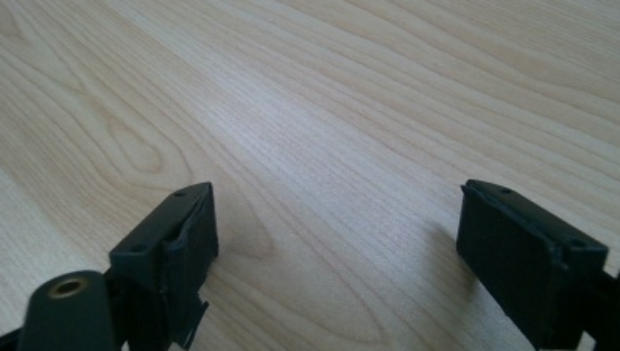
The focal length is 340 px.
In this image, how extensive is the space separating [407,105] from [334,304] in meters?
0.080

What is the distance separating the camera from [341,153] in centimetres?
12.2

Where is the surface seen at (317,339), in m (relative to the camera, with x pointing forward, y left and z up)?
(0.092, -0.002, -0.045)

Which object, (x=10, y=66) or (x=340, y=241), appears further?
(x=10, y=66)

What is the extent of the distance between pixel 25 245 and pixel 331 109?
0.111 metres

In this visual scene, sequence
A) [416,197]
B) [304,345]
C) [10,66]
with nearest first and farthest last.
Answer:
[304,345], [416,197], [10,66]

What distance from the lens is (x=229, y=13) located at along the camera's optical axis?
16.1 cm

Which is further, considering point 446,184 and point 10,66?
point 10,66

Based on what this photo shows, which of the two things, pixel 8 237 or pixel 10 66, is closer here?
pixel 8 237

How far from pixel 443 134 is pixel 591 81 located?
0.072 metres

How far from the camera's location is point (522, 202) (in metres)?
0.075

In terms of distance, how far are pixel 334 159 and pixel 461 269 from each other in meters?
0.054

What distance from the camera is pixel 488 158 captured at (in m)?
0.121

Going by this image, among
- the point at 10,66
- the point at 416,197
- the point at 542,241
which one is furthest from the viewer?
the point at 10,66

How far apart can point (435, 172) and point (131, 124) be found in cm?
11.4

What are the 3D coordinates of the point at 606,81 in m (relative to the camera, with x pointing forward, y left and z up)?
(0.139, -0.122, 0.039)

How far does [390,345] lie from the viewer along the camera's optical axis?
0.091 metres

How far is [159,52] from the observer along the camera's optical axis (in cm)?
14.8

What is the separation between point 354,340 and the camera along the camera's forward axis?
0.301 feet

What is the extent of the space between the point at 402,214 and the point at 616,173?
0.078 m

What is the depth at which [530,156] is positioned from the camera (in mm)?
121

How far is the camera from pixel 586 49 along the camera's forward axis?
5.86 inches

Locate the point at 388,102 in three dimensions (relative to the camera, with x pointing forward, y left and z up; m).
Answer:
(0.134, -0.031, 0.029)
